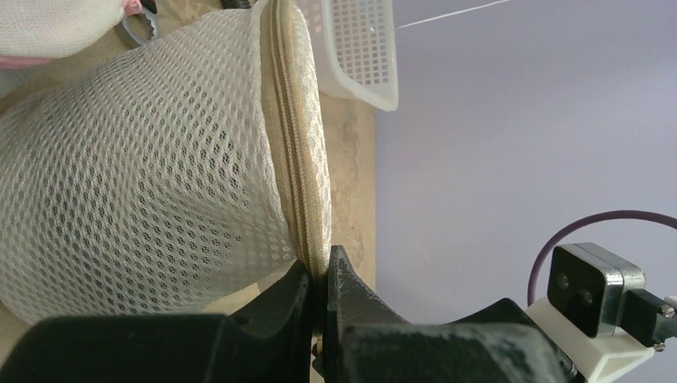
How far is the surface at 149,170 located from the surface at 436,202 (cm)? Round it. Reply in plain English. I get 67cm.
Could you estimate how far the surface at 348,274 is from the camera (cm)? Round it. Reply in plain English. Looks like 11cm.
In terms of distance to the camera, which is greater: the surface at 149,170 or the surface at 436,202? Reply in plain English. The surface at 436,202 is more distant.
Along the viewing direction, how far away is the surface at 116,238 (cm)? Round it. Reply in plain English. Maybe 12cm.
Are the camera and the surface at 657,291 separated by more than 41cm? Yes
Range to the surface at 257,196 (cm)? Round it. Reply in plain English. Roughly 11cm from the viewpoint.
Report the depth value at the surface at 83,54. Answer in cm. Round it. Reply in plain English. It's about 22cm away.
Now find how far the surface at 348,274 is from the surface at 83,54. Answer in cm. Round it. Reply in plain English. Estimated: 23cm.
